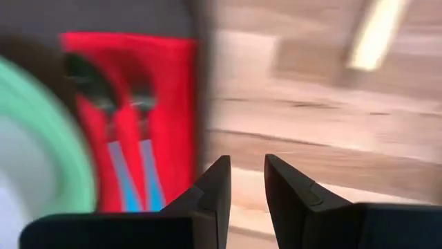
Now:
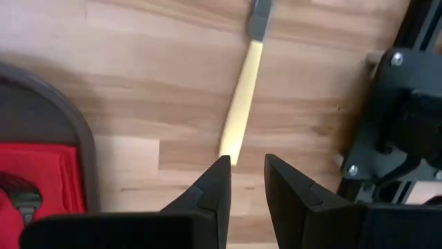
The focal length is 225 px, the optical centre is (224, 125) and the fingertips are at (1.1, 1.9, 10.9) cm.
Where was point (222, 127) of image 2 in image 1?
[355, 24]
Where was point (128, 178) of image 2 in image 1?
[236, 85]
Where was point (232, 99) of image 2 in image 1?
out of view
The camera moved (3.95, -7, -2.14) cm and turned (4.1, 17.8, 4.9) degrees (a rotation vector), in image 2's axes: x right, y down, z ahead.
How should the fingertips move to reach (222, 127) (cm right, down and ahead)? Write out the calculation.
Same point in image 1: (355, 24)
Lens distortion: small
Without the rotation = (355, 24) rotated by (-4.1, -17.8, -4.9) degrees = (264, 46)
Disparity in y = 46 − 127 = -81 px
Pixels from centre = 46 − 125 = -79 px
Depth = (focal length × move down − pixels from centre × move ahead) / disparity = (225 × (-7) − (-79) × (-2.14)) / (-81) = (-1575 − 169.06) / (-81) = -1744.06 / (-81) = 21.5 cm
Right of the camera = (x − centre x) × depth / focal length = (222 − 224) × 21.5 / 225 = -0.2 cm
Down from the camera = (y − centre y) × depth / focal length = (127 − 125) × 21.5 / 225 = 0.2 cm
Offset = (right, down, depth) − fingertips = (-0.2, 0.2, 21.5) − (1.1, 1.9, 10.9) = (-1.3, -1.7, 10.6) cm
Would the fingertips close on that exact spot? no
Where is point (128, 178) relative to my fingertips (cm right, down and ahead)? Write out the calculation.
Same point in image 1: (236, 85)
Lens distortion: small
Without the rotation = (236, 85) rotated by (-4.1, -17.8, -4.9) degrees = (162, 103)
Disparity in y = 103 − 178 = -75 px
Pixels from centre = 103 − 125 = -22 px
Depth = (focal length × move down − pixels from centre × move ahead) / disparity = (225 × (-7) − (-22) × (-2.14)) / (-75) = (-1575 − 47.08) / (-75) = -1622.08 / (-75) = 21.6 cm
Right of the camera = (x − centre x) × depth / focal length = (128 − 224) × 21.6 / 225 = -9.2 cm
Down from the camera = (y − centre y) × depth / focal length = (178 − 125) × 21.6 / 225 = 5.1 cm
Offset = (right, down, depth) − fingertips = (-9.2, 5.1, 21.6) − (1.1, 1.9, 10.9) = (-10.3, 3.2, 10.7) cm
Would the fingertips close on that exact spot? no
